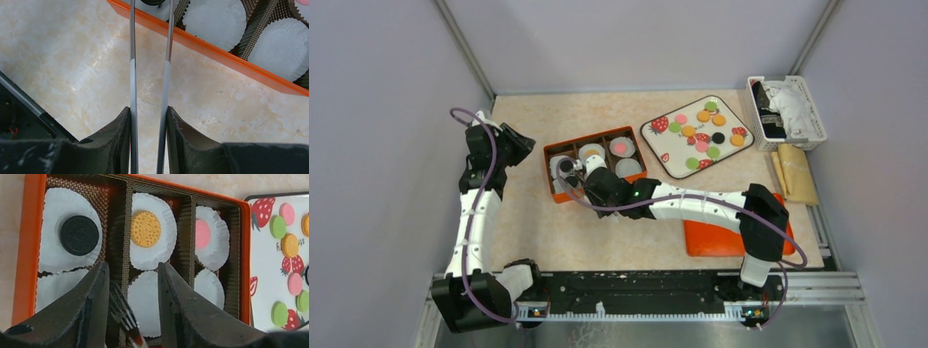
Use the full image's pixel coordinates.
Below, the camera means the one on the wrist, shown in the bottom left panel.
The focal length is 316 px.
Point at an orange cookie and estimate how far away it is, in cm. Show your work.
Position in the image: (145, 228)
Opposite edges: (146, 210), (146, 247)
Span in pixels = 247 - 210 = 37 px
True span ~ 4.9 cm
Distance from the camera = focal length * true span / span in pixels = 316 * 4.9 / 37 = 41.8 cm
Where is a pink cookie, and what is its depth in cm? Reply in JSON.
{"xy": [203, 233], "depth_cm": 47.8}
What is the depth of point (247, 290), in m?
0.46
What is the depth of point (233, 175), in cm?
55.0
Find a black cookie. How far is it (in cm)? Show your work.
Position in the image: (78, 236)
Opposite edges: (65, 221), (93, 249)
Span in pixels = sqrt((93 - 65)**2 + (249 - 221)**2) = 40 px
True span ~ 4.6 cm
Distance from the camera = focal length * true span / span in pixels = 316 * 4.6 / 40 = 36.3 cm
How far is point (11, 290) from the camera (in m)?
0.33
